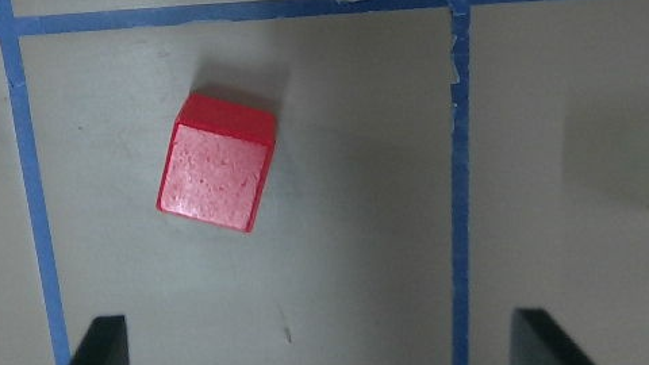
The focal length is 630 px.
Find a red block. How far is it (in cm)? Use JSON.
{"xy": [222, 145], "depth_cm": 29.5}
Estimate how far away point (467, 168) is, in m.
0.348
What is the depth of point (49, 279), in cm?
36.9
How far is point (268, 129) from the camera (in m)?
0.316
